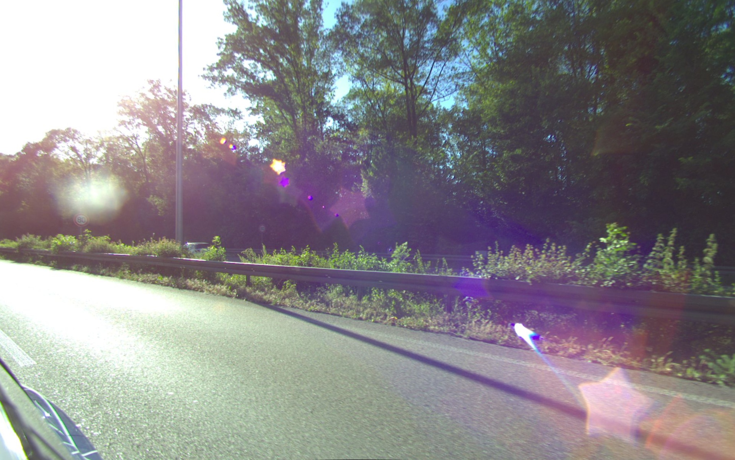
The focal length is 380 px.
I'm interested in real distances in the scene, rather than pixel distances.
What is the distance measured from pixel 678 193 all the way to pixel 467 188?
1030 cm

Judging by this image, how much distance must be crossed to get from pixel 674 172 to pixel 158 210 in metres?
52.0

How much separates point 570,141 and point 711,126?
5.63 meters

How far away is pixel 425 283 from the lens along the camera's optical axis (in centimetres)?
653

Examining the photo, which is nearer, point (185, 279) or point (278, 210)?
point (185, 279)

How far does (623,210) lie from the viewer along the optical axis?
1915 cm

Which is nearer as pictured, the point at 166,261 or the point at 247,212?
the point at 166,261

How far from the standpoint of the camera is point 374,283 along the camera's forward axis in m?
7.19

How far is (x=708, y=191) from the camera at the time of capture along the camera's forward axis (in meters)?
18.9

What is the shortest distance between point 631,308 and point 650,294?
0.26m

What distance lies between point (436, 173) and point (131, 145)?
6213 centimetres

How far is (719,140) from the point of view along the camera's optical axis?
1834 cm

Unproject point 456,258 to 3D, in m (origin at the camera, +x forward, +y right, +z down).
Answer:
(22.17, 5.50, 1.67)

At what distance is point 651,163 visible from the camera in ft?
56.0

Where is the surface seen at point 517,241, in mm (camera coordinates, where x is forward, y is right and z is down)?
(22093, 9019, 709)

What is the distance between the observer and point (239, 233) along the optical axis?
3895cm

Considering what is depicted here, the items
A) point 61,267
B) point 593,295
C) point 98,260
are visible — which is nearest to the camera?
point 593,295

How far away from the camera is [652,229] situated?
723 inches

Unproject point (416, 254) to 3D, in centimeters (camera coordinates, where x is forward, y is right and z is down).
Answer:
(2588, 372, 172)

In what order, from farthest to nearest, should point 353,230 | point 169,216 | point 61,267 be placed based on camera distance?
point 169,216
point 353,230
point 61,267

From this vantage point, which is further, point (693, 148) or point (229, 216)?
point (229, 216)

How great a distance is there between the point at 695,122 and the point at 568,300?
17026 mm

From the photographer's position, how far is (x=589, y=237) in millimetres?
19826
